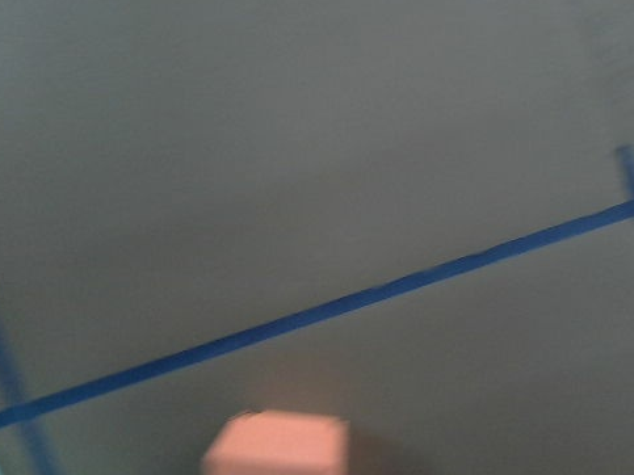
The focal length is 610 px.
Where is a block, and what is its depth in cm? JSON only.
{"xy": [269, 442], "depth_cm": 35.0}
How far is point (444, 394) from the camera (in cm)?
36.3
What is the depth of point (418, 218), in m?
0.36
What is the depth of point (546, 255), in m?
0.36
